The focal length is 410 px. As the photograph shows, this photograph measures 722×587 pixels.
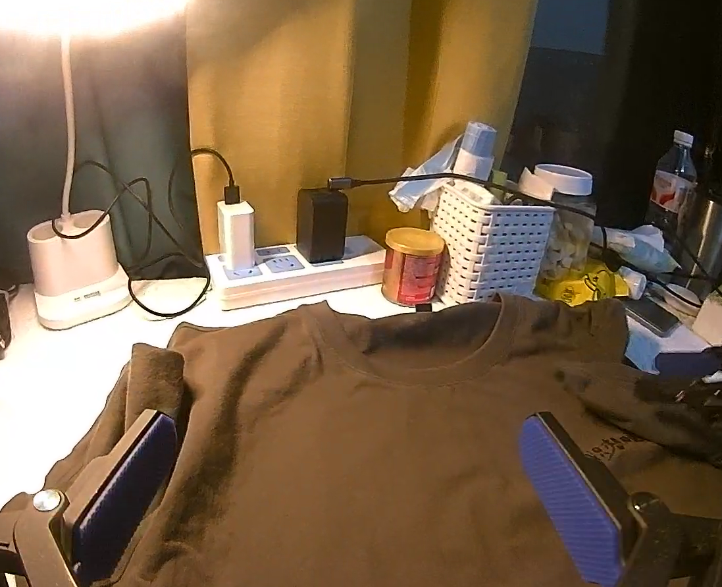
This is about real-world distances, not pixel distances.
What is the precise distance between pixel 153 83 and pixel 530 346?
1.330ft

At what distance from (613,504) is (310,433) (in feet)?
0.65

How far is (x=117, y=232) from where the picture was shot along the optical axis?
13.94 inches

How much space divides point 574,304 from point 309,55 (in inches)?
14.02

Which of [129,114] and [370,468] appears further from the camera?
[129,114]

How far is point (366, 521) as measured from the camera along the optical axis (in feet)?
0.62

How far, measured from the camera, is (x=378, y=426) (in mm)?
249

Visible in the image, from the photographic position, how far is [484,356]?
0.32 meters

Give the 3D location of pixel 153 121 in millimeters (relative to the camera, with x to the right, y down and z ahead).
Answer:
(-189, -158, 310)

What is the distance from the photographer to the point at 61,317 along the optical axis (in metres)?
0.29

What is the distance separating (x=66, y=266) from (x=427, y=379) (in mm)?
336

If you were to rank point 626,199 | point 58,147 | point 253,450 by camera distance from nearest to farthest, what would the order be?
point 253,450
point 58,147
point 626,199

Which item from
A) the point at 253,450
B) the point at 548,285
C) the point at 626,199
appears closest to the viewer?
the point at 253,450

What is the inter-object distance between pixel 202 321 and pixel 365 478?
20.2cm

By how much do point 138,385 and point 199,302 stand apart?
17.1 centimetres

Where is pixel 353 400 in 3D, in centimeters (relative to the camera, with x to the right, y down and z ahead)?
(-0.5, 7.2, 26.6)

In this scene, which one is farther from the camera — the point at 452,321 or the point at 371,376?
the point at 452,321

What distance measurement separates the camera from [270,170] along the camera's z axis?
1.198 ft

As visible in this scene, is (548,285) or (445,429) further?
(548,285)

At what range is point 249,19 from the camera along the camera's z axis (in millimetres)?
272

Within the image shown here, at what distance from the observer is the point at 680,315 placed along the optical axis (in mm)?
392

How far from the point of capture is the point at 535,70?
2.184ft

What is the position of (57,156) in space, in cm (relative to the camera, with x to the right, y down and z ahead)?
(-27.8, -12.8, 27.9)
